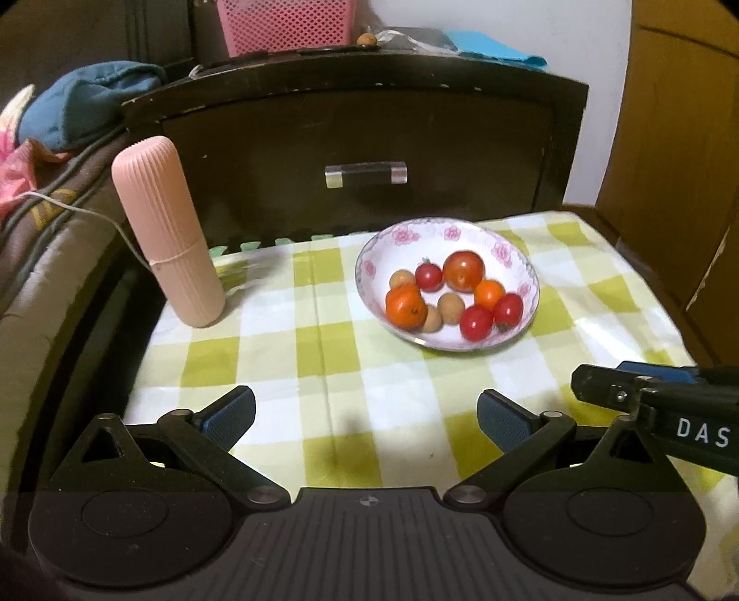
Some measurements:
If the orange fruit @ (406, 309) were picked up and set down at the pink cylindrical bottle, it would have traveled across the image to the left.
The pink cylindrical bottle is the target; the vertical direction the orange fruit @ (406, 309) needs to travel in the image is up.
